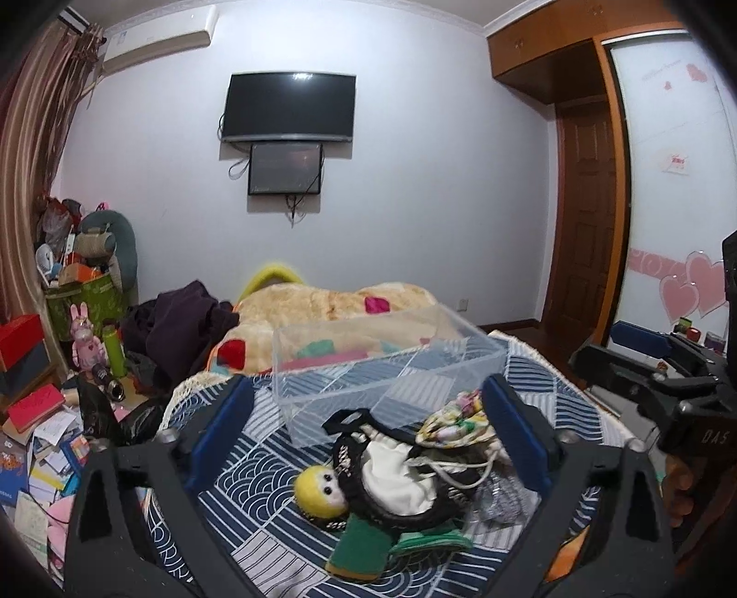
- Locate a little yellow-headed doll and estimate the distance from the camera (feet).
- (320, 495), 0.6 feet
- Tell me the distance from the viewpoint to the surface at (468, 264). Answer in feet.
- I'd say 6.3 feet.
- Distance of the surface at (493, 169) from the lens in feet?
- Roughly 5.7 feet.
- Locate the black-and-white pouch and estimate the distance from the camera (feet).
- (401, 479), 0.6 feet
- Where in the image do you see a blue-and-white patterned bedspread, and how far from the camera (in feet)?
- (258, 465), 0.8 feet
